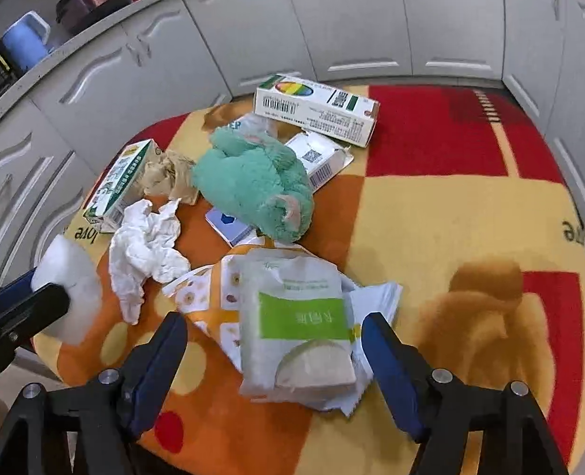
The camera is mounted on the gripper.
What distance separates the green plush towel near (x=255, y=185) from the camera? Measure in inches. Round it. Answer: Roughly 6 inches
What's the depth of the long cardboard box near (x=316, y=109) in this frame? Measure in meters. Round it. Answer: Roughly 0.22 meters
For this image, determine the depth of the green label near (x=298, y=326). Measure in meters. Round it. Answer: Roughly 0.13 meters
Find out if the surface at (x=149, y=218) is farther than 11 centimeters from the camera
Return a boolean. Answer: True
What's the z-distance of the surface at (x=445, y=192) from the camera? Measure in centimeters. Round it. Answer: Roughly 19 centimeters
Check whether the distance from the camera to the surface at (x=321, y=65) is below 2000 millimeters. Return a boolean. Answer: True
